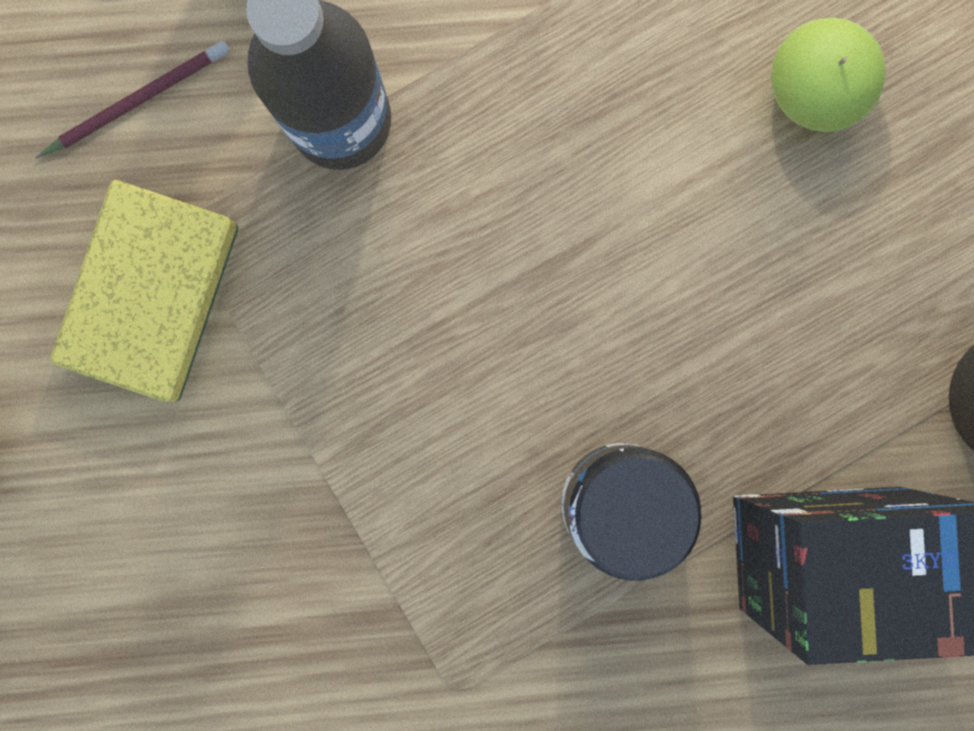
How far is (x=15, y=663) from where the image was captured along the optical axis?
824mm

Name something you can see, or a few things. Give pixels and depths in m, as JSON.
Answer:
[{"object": "jar", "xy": [631, 511], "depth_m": 0.724}, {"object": "sponge", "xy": [144, 291], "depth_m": 0.797}]

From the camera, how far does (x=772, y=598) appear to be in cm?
72.2

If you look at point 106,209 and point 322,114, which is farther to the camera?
point 106,209

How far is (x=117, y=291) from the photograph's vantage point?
797 millimetres

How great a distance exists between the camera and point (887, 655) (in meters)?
0.65

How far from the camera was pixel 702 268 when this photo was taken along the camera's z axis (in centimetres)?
82.8

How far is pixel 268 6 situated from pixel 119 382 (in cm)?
27.6

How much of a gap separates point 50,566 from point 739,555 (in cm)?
39.1

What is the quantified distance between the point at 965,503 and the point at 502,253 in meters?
0.29

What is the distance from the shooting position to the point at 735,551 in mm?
826

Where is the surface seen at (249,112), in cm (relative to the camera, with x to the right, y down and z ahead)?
(-13.6, -14.5, 83.1)

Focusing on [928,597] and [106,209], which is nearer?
[928,597]

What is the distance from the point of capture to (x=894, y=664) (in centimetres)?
82.4

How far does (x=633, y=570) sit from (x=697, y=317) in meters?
0.17

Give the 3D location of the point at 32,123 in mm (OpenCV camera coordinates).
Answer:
(-261, -139, 831)

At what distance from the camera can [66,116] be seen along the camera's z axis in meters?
0.83

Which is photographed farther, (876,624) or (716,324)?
(716,324)
